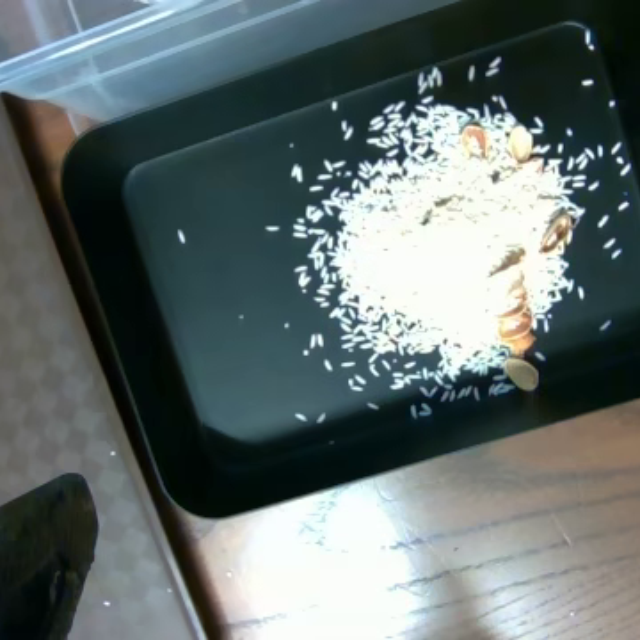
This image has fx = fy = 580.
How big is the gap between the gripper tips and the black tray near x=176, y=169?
10 inches
